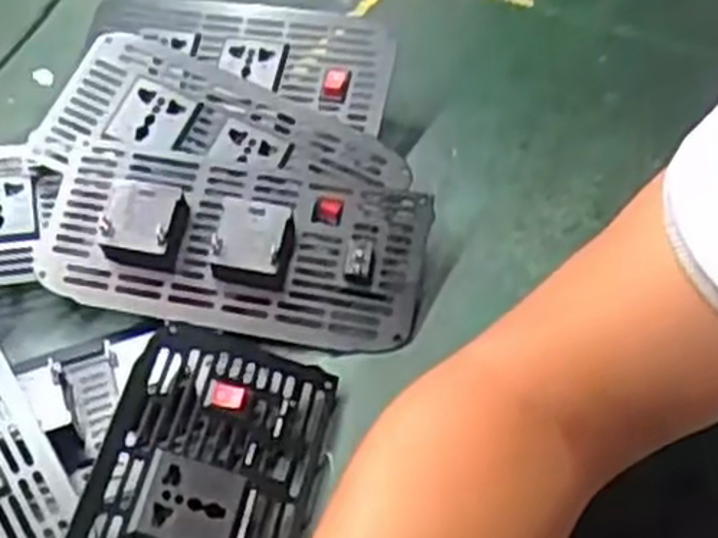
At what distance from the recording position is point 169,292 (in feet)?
1.672

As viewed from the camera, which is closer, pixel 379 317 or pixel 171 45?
pixel 379 317

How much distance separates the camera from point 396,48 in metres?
0.598

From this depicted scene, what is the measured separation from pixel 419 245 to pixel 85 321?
0.572ft

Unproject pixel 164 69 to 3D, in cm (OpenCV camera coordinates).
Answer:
(-10.6, -10.9, 56.6)

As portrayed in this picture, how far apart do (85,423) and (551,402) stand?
23.0 centimetres

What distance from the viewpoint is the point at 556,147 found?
0.581 m

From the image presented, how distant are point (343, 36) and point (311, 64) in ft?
0.083

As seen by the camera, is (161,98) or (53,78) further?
(53,78)

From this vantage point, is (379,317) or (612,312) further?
(379,317)

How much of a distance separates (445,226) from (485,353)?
15.5 centimetres

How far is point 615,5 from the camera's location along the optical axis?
0.650 metres

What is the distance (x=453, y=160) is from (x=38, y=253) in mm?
229

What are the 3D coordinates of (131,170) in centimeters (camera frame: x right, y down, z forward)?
(-11.6, -5.0, 52.8)

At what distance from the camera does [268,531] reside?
1.430 feet

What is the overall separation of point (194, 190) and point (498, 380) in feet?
0.719

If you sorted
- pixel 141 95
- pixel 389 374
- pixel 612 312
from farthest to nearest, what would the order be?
pixel 141 95 > pixel 389 374 > pixel 612 312

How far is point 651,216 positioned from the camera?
14.59 inches

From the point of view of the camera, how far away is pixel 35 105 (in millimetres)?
635

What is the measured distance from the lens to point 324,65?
590mm

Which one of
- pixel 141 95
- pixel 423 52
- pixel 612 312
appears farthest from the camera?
pixel 423 52

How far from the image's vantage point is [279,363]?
476mm

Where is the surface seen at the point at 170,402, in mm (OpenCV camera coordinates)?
(-84, 59, 456)
